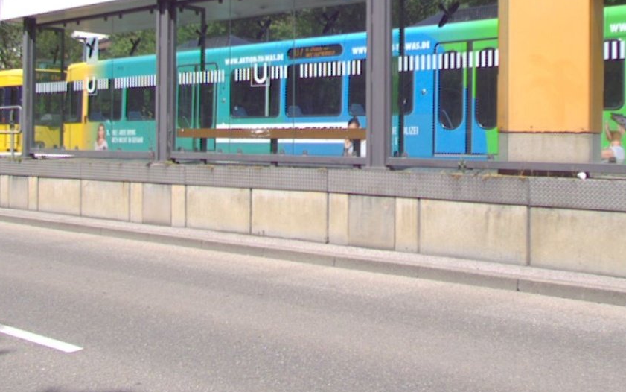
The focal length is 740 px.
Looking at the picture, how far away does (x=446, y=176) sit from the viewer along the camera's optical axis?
7573mm

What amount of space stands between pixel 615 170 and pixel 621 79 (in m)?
0.83

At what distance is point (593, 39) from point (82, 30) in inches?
401

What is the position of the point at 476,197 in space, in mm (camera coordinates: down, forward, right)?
(15, 7399, 1615)

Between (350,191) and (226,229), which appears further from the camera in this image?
(226,229)

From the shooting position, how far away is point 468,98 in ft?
43.9

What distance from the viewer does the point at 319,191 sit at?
8.59 metres

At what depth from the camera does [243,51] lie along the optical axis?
1676cm

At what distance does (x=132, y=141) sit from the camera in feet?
63.0

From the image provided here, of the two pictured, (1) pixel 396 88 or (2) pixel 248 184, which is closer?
(1) pixel 396 88

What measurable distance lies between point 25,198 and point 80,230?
2.47 m

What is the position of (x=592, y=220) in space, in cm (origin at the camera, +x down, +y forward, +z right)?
(21, 674, 250)

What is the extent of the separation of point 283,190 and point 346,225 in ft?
3.28

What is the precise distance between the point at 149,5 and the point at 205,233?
339 centimetres

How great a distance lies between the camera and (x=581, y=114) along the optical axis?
689cm

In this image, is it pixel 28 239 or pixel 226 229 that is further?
pixel 28 239

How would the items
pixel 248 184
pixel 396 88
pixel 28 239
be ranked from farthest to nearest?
pixel 28 239 → pixel 248 184 → pixel 396 88

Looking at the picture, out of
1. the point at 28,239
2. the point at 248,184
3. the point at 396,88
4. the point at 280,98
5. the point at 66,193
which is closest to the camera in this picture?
the point at 396,88

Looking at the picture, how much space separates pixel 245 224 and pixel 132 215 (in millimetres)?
2212

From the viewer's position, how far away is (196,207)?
32.4ft

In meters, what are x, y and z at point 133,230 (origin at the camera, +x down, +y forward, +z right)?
(0.44, 9.87, -2.37)

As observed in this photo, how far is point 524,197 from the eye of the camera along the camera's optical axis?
279 inches

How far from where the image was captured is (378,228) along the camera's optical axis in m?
8.18
